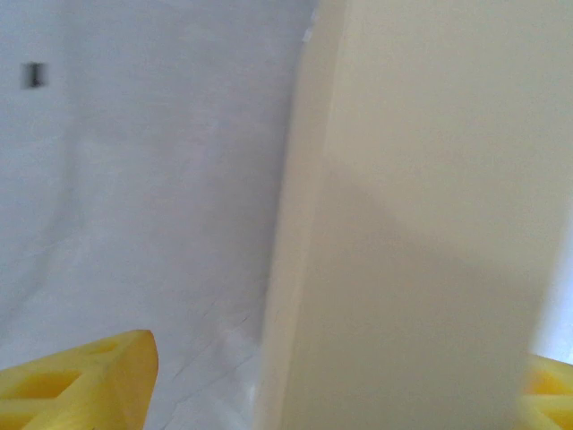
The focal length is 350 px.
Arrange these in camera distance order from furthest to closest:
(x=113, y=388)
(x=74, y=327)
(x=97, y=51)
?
(x=74, y=327), (x=97, y=51), (x=113, y=388)

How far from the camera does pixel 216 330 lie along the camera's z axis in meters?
0.228

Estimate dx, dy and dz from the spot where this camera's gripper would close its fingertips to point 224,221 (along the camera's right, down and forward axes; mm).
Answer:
(-36, -32, 125)

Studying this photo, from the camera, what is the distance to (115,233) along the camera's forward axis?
21.4 centimetres

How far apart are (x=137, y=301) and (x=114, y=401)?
6.33 inches

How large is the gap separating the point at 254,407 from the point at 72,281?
14.5 cm

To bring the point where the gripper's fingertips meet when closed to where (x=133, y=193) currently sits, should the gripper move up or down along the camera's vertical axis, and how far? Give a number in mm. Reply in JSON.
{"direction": "up", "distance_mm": 49}

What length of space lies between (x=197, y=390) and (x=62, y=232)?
13.3cm

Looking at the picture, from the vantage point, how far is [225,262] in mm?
222

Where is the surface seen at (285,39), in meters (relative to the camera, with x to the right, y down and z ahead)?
(0.002, -0.103, 0.205)

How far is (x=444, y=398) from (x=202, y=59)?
20.3 cm

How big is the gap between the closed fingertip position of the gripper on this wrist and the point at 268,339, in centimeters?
14.3

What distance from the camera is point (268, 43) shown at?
0.671 ft

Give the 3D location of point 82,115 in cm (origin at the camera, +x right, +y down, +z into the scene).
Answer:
(-11.6, -5.9, 20.3)

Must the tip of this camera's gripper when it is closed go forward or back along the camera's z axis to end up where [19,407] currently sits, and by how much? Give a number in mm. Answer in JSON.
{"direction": "back", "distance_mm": 35}

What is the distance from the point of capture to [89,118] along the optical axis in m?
0.204

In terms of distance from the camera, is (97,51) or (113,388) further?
(97,51)

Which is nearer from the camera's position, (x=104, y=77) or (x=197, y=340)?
(x=104, y=77)

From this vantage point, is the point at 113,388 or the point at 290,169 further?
the point at 290,169

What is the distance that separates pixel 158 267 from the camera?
0.219m

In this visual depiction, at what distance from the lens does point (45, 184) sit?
0.207m

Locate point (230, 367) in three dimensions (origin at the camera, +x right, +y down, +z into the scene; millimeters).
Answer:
(-34, 101, 233)

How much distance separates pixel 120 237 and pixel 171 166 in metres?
0.055

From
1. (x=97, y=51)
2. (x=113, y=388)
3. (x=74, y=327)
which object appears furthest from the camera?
(x=74, y=327)

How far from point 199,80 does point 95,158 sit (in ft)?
0.252

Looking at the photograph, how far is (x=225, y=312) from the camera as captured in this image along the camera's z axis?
0.744ft

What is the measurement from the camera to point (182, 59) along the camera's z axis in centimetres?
20.3
